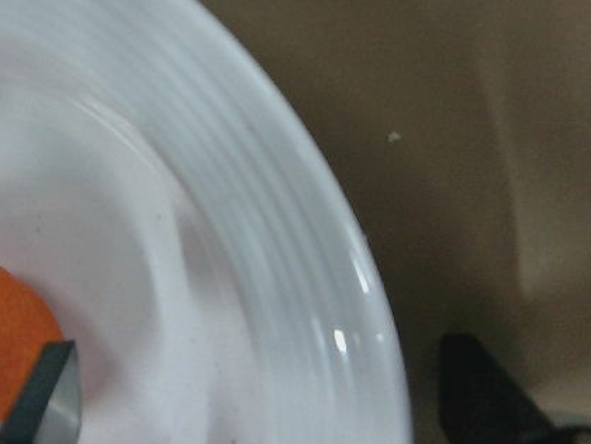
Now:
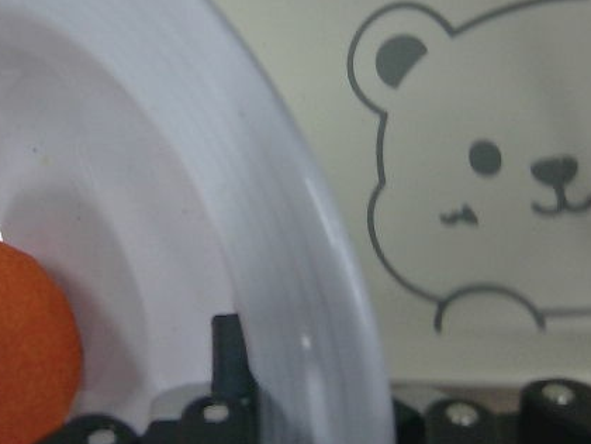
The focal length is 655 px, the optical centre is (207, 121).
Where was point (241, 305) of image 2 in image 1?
moved
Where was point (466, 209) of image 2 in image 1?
out of view
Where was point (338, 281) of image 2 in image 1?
moved
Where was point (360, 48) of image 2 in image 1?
out of view
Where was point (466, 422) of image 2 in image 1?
on the gripper
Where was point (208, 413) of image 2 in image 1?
on the gripper
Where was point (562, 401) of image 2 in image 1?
on the gripper
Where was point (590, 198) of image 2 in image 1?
out of view
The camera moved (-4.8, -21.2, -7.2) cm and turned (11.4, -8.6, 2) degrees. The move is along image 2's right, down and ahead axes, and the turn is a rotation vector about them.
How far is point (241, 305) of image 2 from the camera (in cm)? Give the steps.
Match in image 1: it moved, so can't triangulate
Estimated depth ≈ 12.0 cm
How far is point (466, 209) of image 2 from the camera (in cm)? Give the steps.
Match in image 1: out of view, so can't triangulate
Estimated depth ≈ 19.5 cm
